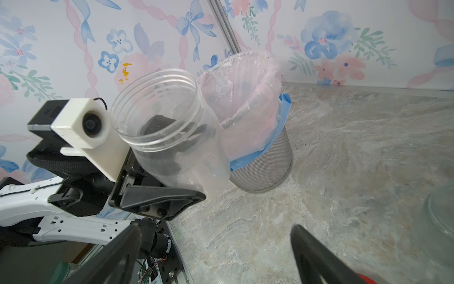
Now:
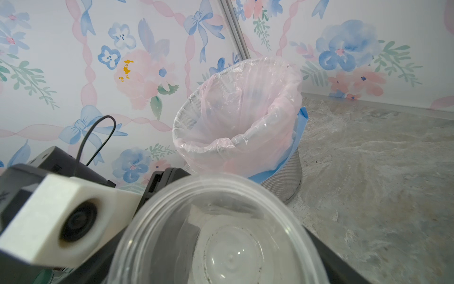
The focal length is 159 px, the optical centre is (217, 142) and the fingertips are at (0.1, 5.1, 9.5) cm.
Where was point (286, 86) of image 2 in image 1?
[266, 74]
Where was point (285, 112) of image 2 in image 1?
[265, 96]
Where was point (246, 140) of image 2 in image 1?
[233, 122]
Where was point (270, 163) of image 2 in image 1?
[258, 144]
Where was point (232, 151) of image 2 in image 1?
[222, 133]
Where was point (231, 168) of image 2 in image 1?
[223, 150]
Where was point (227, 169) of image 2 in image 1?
[220, 151]
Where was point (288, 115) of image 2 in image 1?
[268, 99]
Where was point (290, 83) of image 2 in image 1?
[269, 71]
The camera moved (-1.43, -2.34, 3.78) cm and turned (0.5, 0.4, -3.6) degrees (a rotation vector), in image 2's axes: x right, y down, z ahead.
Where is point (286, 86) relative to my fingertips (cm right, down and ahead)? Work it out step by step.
In image 1: (266, 74)
Lens distortion: small
With the camera's turn undone = (266, 74) rotated by (-0.5, -0.4, 3.6) degrees = (269, 79)
Shift in x = 269 − 286 = -17 px
Pixels from centre = 269 − 217 = 52 px
Depth = (focal length × move right − pixels from centre × move ahead) / shift = (159 × (-1.43) − 52 × 3.78) / (-17) = (-227.37 − 196.56) / (-17) = -423.93 / (-17) = 24.9 cm
Right of the camera ≈ 10.9 cm
Down from the camera ≈ -8.2 cm
Offset = (right, down, depth) − fingertips = (10.9, -8.2, 24.9) − (0.1, 5.1, 9.5) = (10.8, -13.3, 15.4) cm
Between the fingers? no
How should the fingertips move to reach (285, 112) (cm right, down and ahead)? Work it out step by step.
In image 1: (265, 96)
Lens distortion: small
With the camera's turn undone = (265, 96) rotated by (-0.5, -0.4, 3.6) degrees = (266, 101)
Shift in x = 266 − 285 = -19 px
Pixels from centre = 266 − 217 = 49 px
Depth = (focal length × move right − pixels from centre × move ahead) / shift = (159 × (-1.43) − 49 × 3.78) / (-19) = (-227.37 − 185.22) / (-19) = -412.59 / (-19) = 21.7 cm
Right of the camera ≈ 9.3 cm
Down from the camera ≈ -3.8 cm
Offset = (right, down, depth) − fingertips = (9.3, -3.8, 21.7) − (0.1, 5.1, 9.5) = (9.2, -8.9, 12.2) cm
Between the fingers? no
